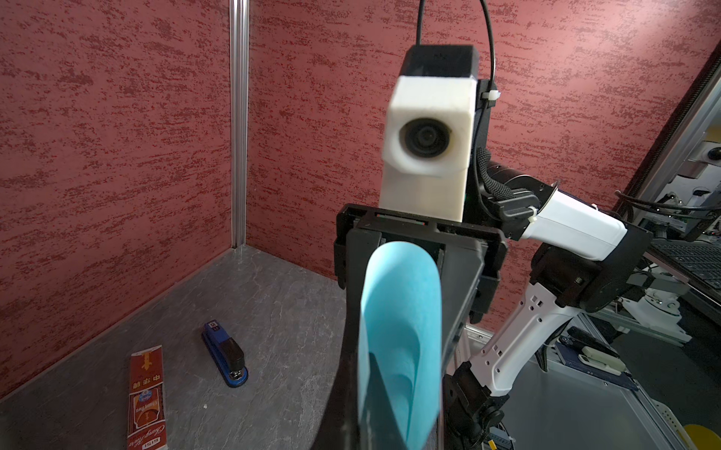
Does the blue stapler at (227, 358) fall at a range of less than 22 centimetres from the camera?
no
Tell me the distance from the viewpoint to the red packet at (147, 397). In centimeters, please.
approximately 44.2 centimetres
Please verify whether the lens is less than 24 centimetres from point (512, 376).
no
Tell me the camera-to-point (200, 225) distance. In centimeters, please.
approximately 74.7 centimetres
